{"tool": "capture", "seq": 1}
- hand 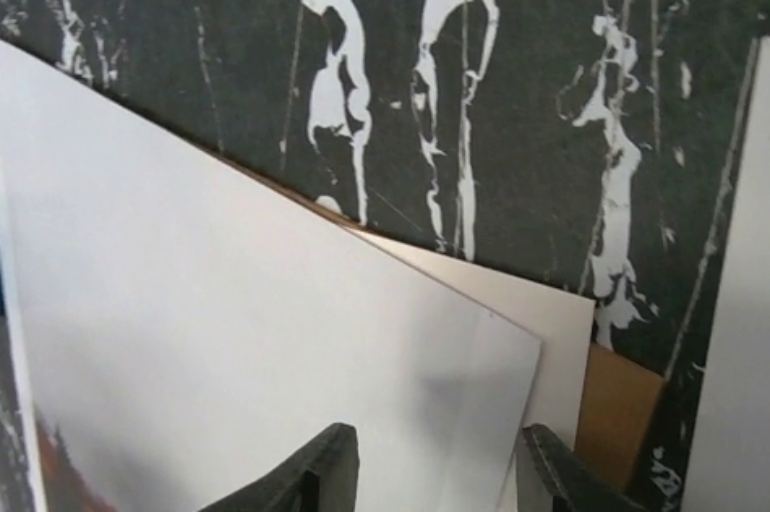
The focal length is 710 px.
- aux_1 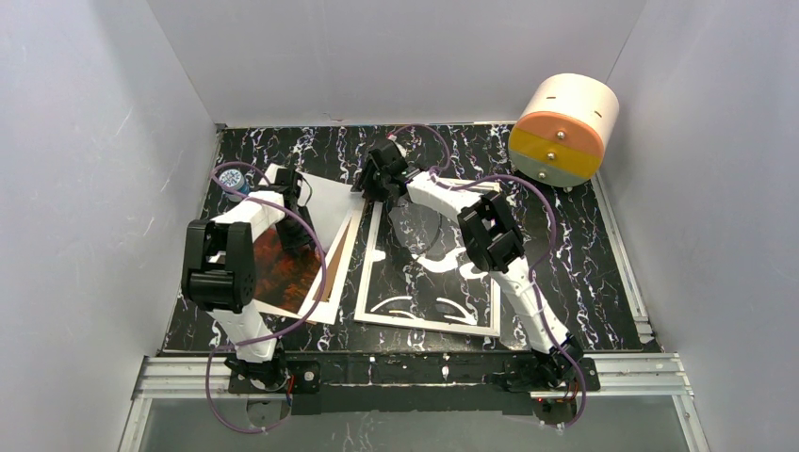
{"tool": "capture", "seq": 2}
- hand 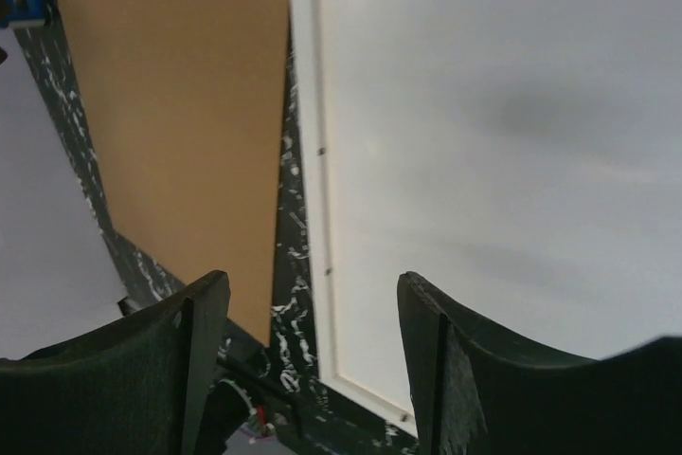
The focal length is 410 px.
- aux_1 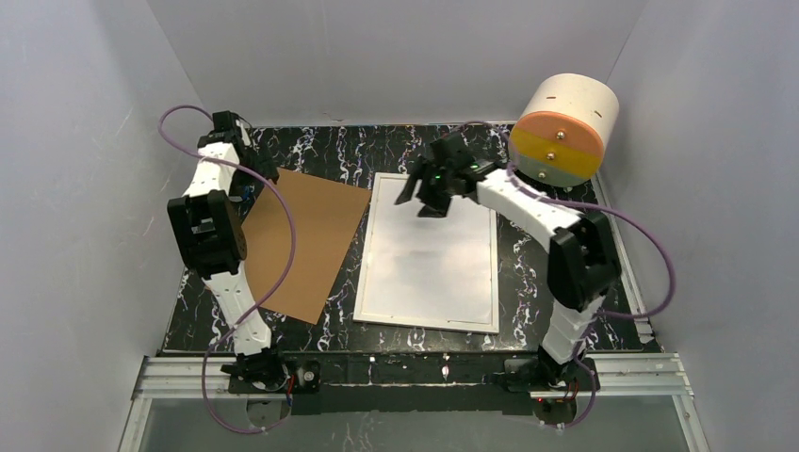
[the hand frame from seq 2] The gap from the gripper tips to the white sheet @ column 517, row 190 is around 135 mm.
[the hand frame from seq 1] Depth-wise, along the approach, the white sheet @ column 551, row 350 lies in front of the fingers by 12 mm.
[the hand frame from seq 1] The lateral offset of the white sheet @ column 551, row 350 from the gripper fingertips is 25 mm to the right.
